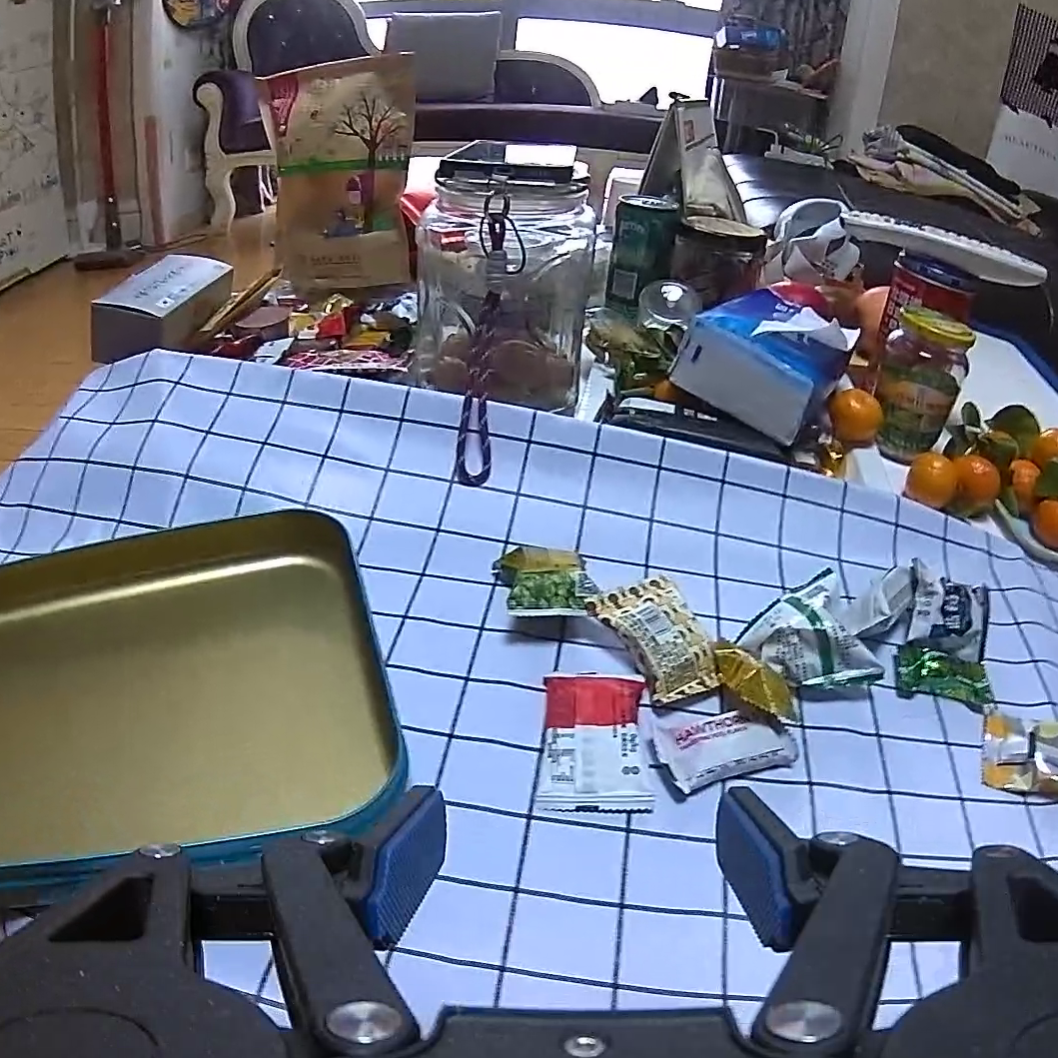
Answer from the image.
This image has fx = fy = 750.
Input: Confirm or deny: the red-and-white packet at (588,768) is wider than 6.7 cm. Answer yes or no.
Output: no
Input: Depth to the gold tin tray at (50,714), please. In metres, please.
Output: 0.297 m
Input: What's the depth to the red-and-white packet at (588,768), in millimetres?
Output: 312 mm
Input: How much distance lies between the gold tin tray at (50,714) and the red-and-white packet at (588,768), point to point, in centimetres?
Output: 26.7 cm
